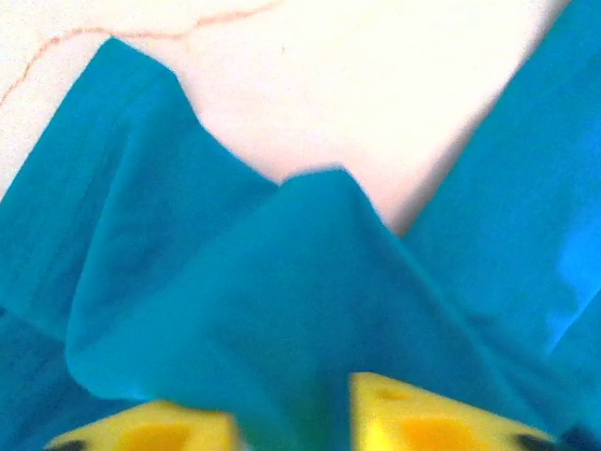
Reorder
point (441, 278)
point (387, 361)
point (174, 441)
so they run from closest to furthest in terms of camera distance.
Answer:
point (174, 441) → point (387, 361) → point (441, 278)

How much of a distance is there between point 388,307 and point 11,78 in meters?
0.132

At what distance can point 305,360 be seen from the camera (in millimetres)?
96

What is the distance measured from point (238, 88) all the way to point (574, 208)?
4.64 inches

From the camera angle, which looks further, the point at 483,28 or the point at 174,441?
the point at 483,28

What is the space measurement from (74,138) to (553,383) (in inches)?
6.67

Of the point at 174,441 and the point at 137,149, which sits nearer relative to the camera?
the point at 174,441

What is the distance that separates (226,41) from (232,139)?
0.031 meters

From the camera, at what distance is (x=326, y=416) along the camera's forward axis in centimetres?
9.1

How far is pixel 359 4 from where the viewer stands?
0.142 meters

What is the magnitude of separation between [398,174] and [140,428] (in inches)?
4.44

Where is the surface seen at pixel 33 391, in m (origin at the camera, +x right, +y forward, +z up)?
(-0.078, 0.119, -0.048)

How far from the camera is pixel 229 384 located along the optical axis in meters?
0.082

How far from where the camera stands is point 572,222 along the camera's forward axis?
14.0cm

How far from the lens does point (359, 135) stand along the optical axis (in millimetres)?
145

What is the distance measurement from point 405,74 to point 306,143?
0.042 metres

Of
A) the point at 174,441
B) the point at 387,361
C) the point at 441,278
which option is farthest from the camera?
the point at 441,278

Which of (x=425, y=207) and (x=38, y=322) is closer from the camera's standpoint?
(x=38, y=322)

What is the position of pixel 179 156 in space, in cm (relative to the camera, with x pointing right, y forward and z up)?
(-3.9, 13.6, 2.2)

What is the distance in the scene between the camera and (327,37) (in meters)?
0.141

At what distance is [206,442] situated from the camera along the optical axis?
0.062m

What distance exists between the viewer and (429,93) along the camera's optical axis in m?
0.148

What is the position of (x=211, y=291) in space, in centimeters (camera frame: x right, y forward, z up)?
(-2.0, 9.3, -1.5)
